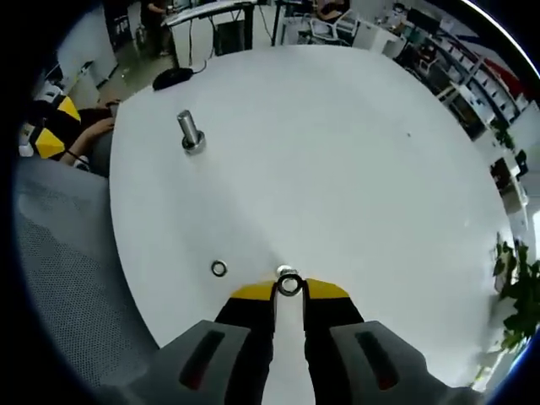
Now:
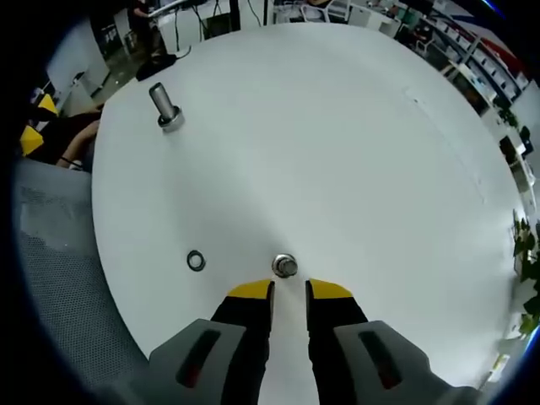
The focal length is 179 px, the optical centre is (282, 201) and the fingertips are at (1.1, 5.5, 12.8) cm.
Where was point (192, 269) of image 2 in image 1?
[216, 275]
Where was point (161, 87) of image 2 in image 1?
[189, 116]
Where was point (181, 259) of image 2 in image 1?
[206, 267]
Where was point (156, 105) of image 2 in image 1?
[183, 130]
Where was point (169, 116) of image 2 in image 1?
[193, 141]
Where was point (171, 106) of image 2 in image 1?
[196, 132]
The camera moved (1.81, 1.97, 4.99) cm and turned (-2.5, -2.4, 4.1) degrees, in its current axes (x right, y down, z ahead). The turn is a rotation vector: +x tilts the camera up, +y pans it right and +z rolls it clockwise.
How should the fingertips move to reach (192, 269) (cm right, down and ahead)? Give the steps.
Match in image 1: (216, 275)
Lens distortion: too large to triangulate
Depth ≈ 13.7 cm
Right of the camera ≈ -8.0 cm
Down from the camera ≈ 6.1 cm
From the fingertips = (right, down, depth) - fingertips = (-8.0, 6.1, 13.7) - (1.1, 5.5, 12.8) = (-9.1, 0.6, 0.9) cm
Would the fingertips close on that exact spot? no
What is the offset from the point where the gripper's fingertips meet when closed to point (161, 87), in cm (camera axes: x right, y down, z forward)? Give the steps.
Match in image 1: (189, 116)
Lens distortion: too large to triangulate
Depth ≈ 13.5 cm
Right of the camera ≈ -13.6 cm
Down from the camera ≈ -12.8 cm
From the fingertips = (right, down, depth) - fingertips = (-13.6, -12.8, 13.5) - (1.1, 5.5, 12.8) = (-14.7, -18.3, 0.7) cm
Would the fingertips close on that exact spot? no
